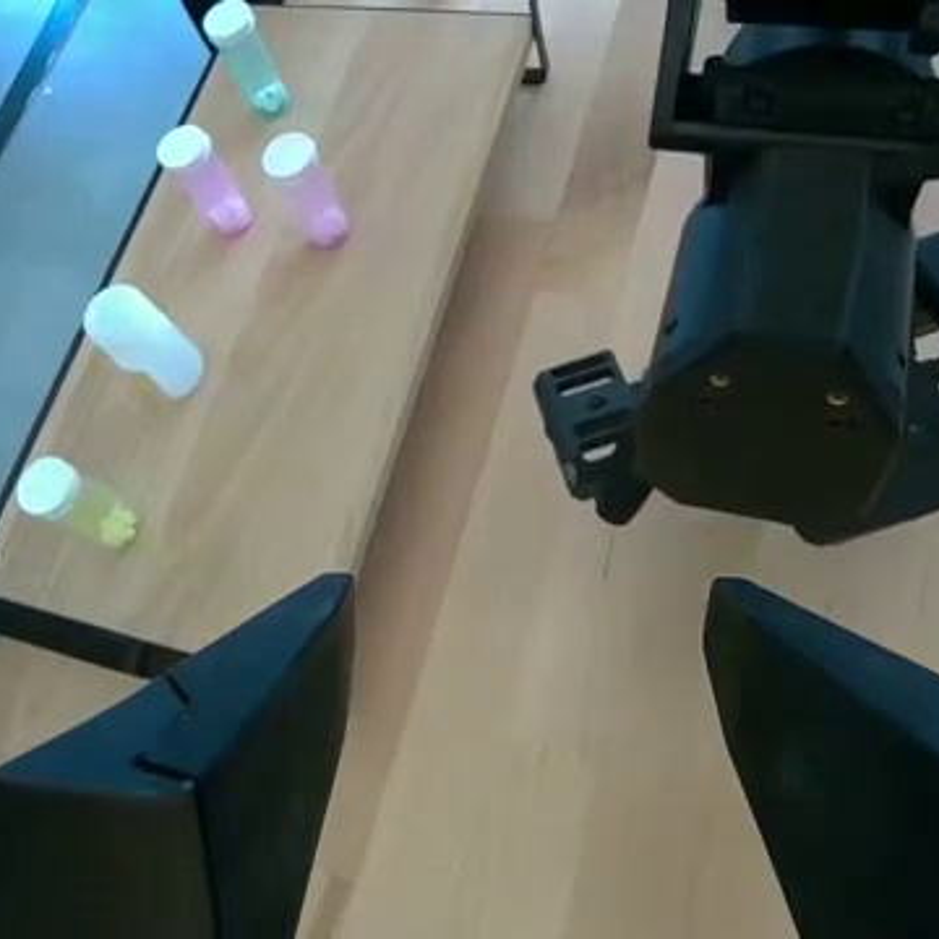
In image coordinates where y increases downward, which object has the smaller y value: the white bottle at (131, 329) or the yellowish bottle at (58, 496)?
the white bottle
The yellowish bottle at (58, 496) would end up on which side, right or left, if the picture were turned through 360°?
left
